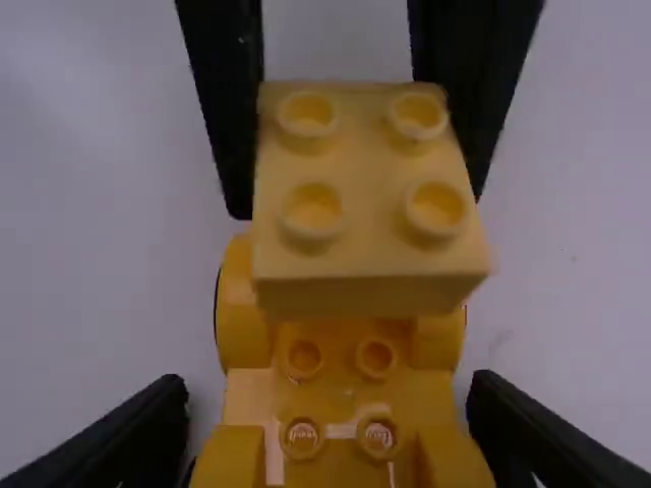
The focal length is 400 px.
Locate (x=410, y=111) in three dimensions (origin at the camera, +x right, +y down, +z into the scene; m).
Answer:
(0.013, -0.022, 0.062)

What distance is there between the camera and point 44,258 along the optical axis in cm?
12.8

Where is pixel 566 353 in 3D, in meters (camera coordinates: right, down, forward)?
(0.069, 0.030, 0.115)

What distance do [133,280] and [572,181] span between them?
0.517 feet

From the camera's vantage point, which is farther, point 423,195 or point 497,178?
point 497,178

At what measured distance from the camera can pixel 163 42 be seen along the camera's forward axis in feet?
0.62

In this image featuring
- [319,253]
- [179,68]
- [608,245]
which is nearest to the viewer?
[319,253]

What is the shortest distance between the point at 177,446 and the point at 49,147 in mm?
128

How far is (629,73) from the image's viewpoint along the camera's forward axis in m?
0.18

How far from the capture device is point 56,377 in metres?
0.11

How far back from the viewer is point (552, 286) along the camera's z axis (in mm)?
125

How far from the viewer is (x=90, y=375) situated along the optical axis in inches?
4.31

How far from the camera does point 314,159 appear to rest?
5.8 cm

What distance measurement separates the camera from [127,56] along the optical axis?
0.596 ft

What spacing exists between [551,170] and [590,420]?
89mm

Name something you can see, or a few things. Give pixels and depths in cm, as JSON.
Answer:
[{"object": "yellow wheeled chassis", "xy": [340, 391], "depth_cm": 8.3}, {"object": "pale-yellow square plastic block", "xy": [367, 245], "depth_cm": 5.2}]

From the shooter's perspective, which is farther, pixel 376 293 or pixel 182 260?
pixel 182 260

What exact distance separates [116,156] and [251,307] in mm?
105
